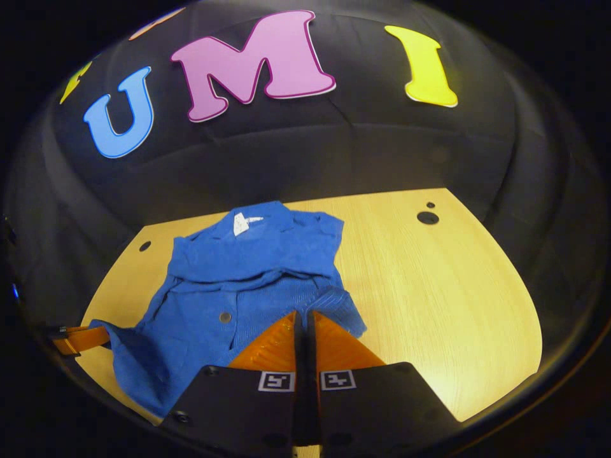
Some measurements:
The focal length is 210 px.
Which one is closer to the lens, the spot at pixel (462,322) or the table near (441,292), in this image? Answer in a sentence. Of the two, the spot at pixel (462,322) and the table near (441,292), the one nearest the camera is the spot at pixel (462,322).
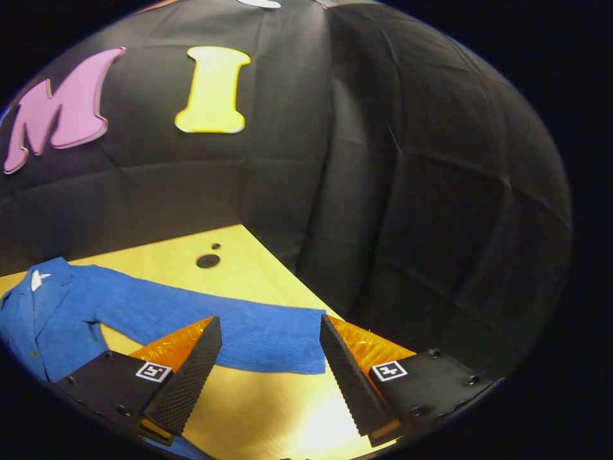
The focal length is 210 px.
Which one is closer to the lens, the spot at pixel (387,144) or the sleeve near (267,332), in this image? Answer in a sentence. Of the two, the spot at pixel (387,144) and the sleeve near (267,332), the one nearest the camera is the sleeve near (267,332).
